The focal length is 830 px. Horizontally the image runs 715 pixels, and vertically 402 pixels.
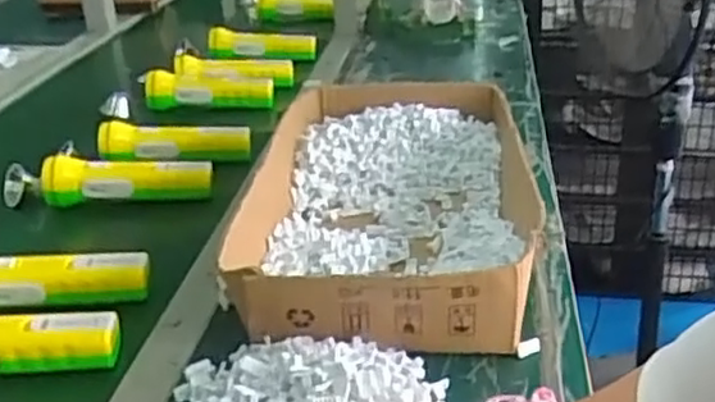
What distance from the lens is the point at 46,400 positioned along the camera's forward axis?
25.46 inches

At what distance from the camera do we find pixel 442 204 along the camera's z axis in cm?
83.8

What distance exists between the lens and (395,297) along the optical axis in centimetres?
59.9

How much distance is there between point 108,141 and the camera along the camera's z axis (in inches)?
39.38

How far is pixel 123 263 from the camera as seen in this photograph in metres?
0.730

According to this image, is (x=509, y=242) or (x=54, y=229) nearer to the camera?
(x=509, y=242)

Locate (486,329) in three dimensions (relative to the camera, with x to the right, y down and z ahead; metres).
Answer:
(0.096, 0.096, 0.611)

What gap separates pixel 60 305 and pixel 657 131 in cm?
96.5

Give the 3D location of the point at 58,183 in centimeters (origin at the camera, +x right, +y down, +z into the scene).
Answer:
(-30.5, -1.7, 89.2)

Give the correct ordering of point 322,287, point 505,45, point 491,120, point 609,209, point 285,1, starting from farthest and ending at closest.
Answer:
point 609,209 > point 285,1 > point 505,45 > point 491,120 > point 322,287

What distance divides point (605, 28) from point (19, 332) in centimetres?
144.4

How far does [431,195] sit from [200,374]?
1.117 feet

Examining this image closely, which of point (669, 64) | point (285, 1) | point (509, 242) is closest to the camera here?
point (509, 242)

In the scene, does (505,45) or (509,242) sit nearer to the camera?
(509,242)

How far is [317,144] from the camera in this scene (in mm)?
895

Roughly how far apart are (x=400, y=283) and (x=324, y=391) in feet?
0.304

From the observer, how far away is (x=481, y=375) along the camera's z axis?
60.0 centimetres

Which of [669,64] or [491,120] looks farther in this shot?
[669,64]

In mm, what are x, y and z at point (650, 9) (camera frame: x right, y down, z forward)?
(380, -249, 1059)

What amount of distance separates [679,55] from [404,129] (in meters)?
0.481

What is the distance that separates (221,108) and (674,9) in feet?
2.052

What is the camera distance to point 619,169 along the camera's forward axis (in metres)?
1.853

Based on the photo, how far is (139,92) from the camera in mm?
1162
